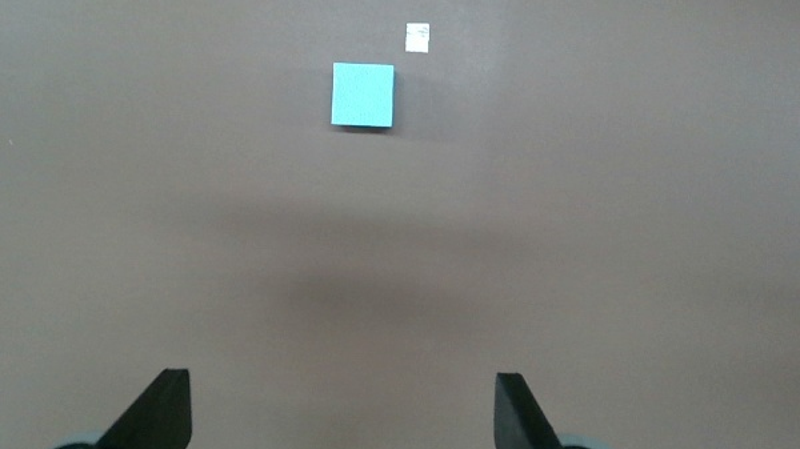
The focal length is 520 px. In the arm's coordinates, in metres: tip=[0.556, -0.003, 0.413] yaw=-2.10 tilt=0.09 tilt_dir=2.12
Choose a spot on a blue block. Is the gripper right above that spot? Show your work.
Blue block: pixel (363, 87)
Going straight down, the gripper lands at: (385, 178)
Offset right in the picture ≈ -0.020 m
Offset up in the picture ≈ 0.101 m
Picture right, in the arm's axes = (cos(yaw), sin(yaw)) = (cos(-2.10), sin(-2.10)) = (-0.505, -0.863)
Picture up, in the arm's axes = (-sin(yaw), cos(yaw)) = (0.863, -0.505)
Move = offset right × picture right + offset up × picture up = -0.020 × (-0.505, -0.863) + 0.101 × (0.863, -0.505) = (0.097, -0.034) m
Target = tip + move = (0.556, -0.003) + (0.097, -0.034) = (0.653, -0.037) m
Distance to move = √(0.097² + (-0.034)²) = 0.103 m
Lined up (within 0.02 m)? 0.103 ≥ 0.02, so no
